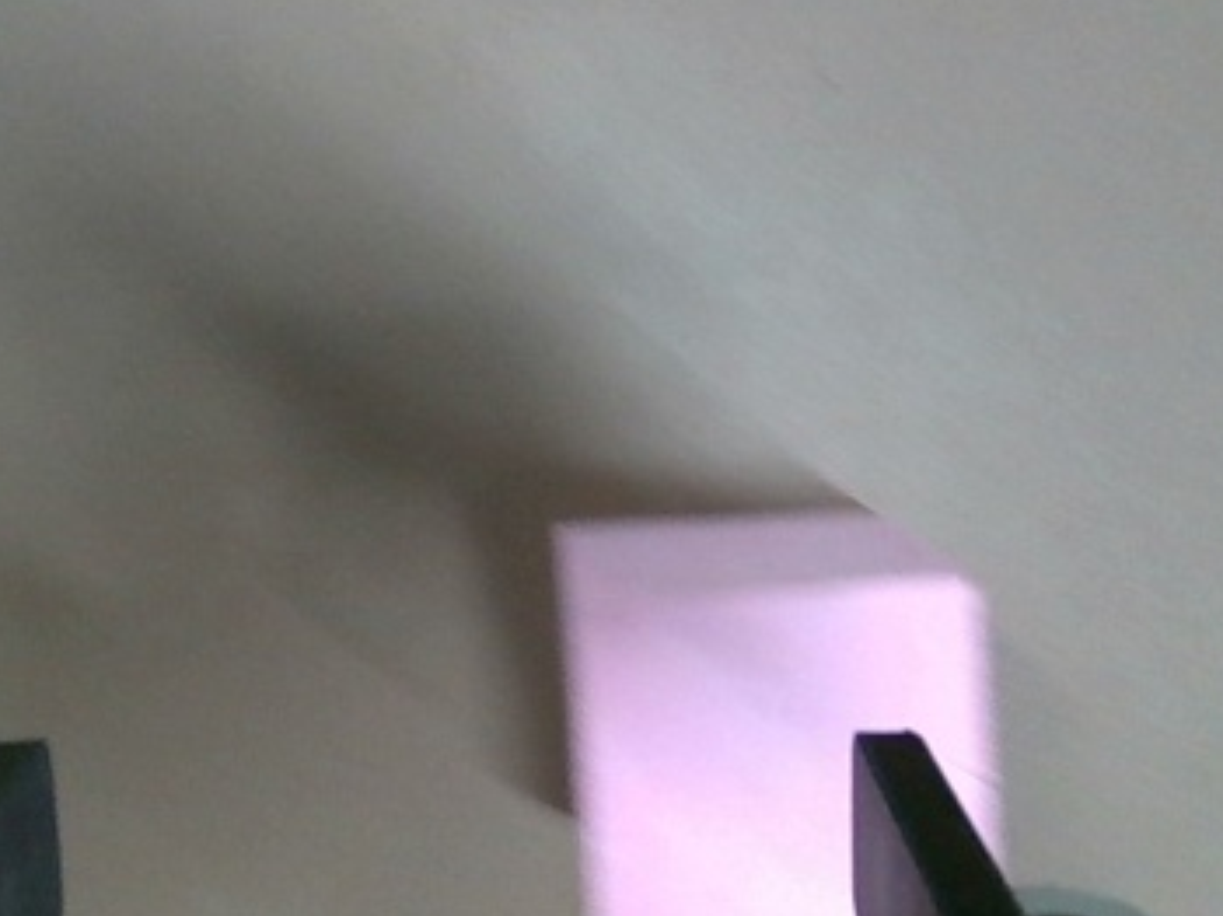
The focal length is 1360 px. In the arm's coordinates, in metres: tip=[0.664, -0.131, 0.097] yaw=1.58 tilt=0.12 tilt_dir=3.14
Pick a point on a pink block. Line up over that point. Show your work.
Pink block: pixel (735, 645)
Spot straight below the gripper: (487, 569)
Gap right in the image: about 0.040 m
Gap up in the image: about 0.002 m
Image right, in the arm's axes = (cos(yaw), sin(yaw)) = (cos(1.58), sin(1.58)) = (-0.009, 1.000)
Image up, in the arm's axes = (-sin(yaw), cos(yaw)) = (-1.000, -0.009)
Move = gap right * image right + gap up * image up = 0.040 * (-0.009, 1.000) + 0.002 * (-1.000, -0.009) = (-0.002, 0.040) m
New position = tip + move = (0.664, -0.131) + (-0.002, 0.040) = (0.662, -0.091) m
Length of the move = sqrt((-0.002)^2 + 0.040^2) = 0.040 m
Lined up already (within 0.02 m)? 0.040 >= 0.02, so no
